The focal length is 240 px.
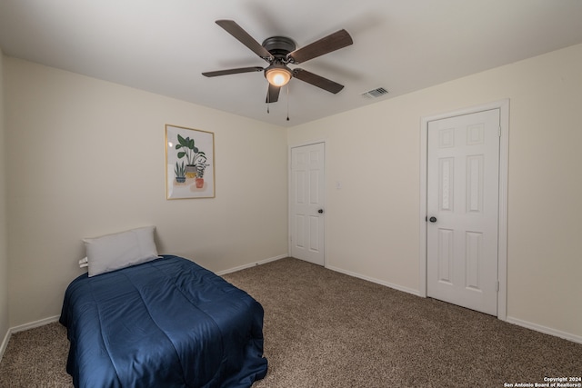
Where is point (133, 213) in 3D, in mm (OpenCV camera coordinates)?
(-1815, 220, 2730)

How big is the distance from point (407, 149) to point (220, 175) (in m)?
2.55

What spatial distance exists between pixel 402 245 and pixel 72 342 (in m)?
3.19

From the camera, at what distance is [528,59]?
2.12m

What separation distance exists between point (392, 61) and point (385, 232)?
78.3 inches

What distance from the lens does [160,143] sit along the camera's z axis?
2.92m

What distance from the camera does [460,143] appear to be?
8.23ft

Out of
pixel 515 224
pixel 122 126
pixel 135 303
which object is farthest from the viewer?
pixel 122 126

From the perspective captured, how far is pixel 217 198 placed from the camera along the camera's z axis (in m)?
3.48

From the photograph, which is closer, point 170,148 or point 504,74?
point 504,74

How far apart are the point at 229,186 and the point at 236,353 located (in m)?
2.42

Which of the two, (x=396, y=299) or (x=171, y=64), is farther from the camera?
(x=396, y=299)

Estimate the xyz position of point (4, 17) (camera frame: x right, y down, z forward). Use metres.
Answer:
(-1.94, -1.19, 1.60)

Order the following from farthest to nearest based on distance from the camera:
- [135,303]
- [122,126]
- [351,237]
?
[351,237]
[122,126]
[135,303]

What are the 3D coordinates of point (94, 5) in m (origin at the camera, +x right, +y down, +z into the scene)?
(-1.25, -1.20, 1.51)

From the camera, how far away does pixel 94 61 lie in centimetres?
214

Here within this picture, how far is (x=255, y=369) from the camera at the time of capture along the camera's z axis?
1.62 meters

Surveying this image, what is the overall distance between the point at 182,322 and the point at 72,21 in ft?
7.10

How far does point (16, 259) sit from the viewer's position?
212 centimetres

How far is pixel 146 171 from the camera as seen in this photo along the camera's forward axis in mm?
2820

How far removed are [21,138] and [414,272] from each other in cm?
422

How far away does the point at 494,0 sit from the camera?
1.47m

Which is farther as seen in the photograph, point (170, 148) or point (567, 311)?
point (170, 148)
